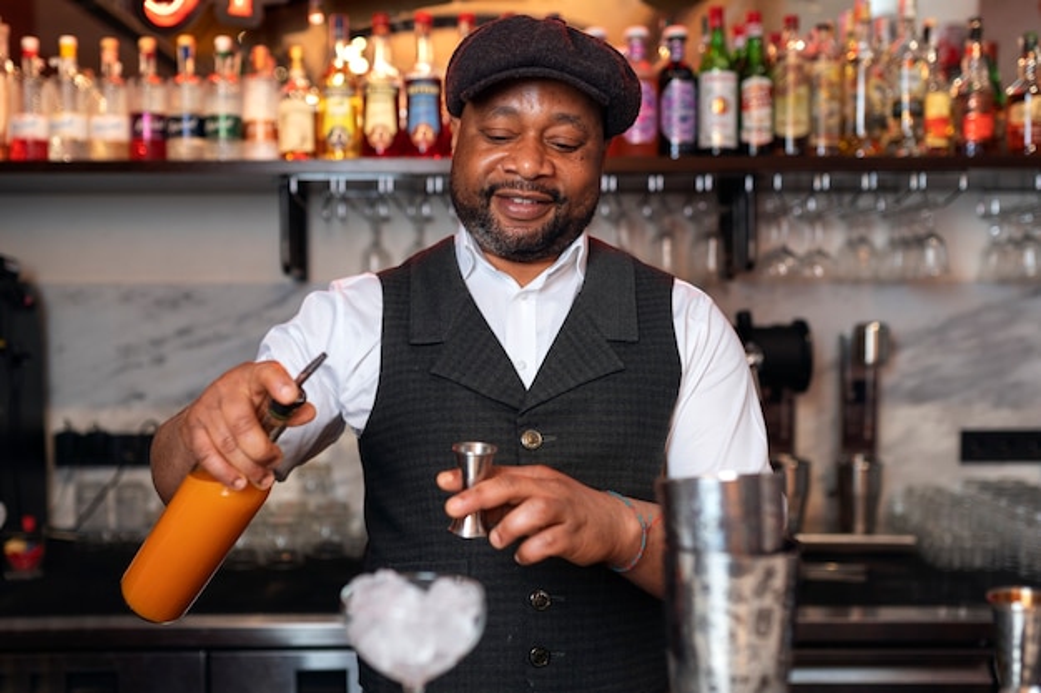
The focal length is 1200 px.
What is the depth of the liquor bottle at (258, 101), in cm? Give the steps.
Endpoints: (260, 44), (260, 159)
Physical size ~ 25.3 cm
Size in the image = 159 - 44 = 115 px
Distance = focal length * physical size / size in the image = 1200 * 25.3 / 115 = 264.0 cm
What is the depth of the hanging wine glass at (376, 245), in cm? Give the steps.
Endpoints: (376, 196), (377, 271)
Physical size ~ 18.2 cm
Size in the image = sqrt((377 - 376)**2 + (271 - 196)**2) = 75 px
Distance = focal length * physical size / size in the image = 1200 * 18.2 / 75 = 291.2 cm
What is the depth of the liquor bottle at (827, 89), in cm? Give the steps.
Endpoints: (826, 23), (825, 156)
Physical size ~ 29.7 cm
Size in the image = sqrt((826 - 825)**2 + (156 - 23)**2) = 133 px
Distance = focal length * physical size / size in the image = 1200 * 29.7 / 133 = 268.0 cm
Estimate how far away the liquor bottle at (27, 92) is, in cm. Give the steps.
Endpoints: (29, 36), (28, 160)
Physical size ~ 27.0 cm
Size in the image = sqrt((29 - 28)**2 + (160 - 36)**2) = 124 px
Distance = focal length * physical size / size in the image = 1200 * 27.0 / 124 = 261.3 cm
